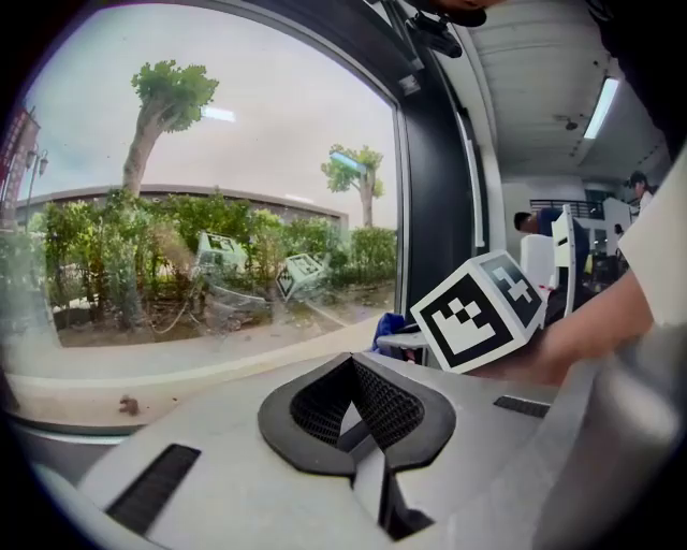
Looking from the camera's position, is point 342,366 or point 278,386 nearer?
point 278,386

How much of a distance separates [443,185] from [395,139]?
165 millimetres

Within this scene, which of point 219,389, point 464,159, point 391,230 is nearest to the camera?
point 219,389

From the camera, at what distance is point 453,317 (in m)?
0.098

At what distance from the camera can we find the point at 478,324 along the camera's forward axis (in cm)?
8.4

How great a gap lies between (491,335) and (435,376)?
46mm

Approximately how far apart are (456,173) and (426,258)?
172 mm

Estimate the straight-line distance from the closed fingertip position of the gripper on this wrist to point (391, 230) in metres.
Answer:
0.290

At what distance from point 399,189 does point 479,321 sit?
320mm

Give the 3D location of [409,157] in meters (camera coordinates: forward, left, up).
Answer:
(0.291, -0.130, 0.248)

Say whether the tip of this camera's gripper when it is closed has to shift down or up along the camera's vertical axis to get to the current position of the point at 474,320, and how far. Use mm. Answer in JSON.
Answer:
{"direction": "up", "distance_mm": 24}

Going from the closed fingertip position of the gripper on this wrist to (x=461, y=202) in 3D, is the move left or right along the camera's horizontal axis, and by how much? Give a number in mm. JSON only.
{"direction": "right", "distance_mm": 193}

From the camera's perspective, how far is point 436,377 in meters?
0.068

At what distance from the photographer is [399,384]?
0.066 metres

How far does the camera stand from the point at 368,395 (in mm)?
83

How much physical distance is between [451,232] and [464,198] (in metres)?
0.066

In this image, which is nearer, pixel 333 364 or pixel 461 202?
pixel 333 364

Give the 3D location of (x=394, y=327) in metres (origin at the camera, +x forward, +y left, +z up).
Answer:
(0.234, -0.070, -0.080)

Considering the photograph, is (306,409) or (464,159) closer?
(306,409)

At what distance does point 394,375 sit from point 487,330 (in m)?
0.065

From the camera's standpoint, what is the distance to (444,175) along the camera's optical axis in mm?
251

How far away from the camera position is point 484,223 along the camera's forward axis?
5.400 feet

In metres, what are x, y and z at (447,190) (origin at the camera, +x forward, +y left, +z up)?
(0.255, -0.182, 0.154)

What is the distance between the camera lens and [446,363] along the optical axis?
0.327 ft

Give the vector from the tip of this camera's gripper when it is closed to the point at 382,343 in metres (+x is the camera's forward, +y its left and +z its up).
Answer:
(0.096, -0.038, -0.040)

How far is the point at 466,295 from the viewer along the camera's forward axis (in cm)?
9.2

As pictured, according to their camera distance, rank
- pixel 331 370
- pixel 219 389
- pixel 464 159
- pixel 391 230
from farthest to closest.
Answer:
pixel 391 230
pixel 464 159
pixel 331 370
pixel 219 389
